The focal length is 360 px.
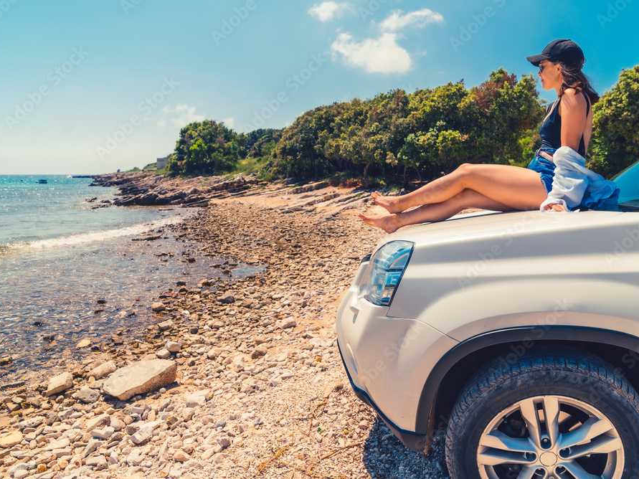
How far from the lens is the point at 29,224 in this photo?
75.4 ft

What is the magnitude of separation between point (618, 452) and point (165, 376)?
438cm

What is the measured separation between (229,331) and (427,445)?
4614mm

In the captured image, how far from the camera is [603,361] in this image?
1.72 meters

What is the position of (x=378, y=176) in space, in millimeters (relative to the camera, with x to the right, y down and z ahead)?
(5546, -5981, 33492)

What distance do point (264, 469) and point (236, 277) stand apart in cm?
703

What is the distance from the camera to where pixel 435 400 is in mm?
2007

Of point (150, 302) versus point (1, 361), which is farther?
point (150, 302)

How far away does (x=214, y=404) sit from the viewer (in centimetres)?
381

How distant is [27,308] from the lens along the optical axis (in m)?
7.60

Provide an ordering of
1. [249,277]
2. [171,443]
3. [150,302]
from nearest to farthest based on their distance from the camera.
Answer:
[171,443]
[150,302]
[249,277]

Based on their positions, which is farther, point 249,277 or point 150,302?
point 249,277

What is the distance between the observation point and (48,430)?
3.81 m

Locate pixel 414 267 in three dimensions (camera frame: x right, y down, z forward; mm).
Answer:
(505, 147, 1893)

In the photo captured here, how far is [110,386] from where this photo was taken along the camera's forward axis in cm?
430

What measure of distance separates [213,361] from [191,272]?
5.61m

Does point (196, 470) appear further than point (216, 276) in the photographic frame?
No

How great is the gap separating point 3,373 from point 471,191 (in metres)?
6.42

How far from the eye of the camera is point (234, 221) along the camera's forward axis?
69.9 feet

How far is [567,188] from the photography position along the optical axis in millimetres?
2270

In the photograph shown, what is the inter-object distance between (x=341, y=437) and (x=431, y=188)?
2148 millimetres

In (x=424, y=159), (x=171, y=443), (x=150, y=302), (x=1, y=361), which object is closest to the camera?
(x=171, y=443)

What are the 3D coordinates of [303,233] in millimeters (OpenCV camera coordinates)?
(-735, -276, 16033)
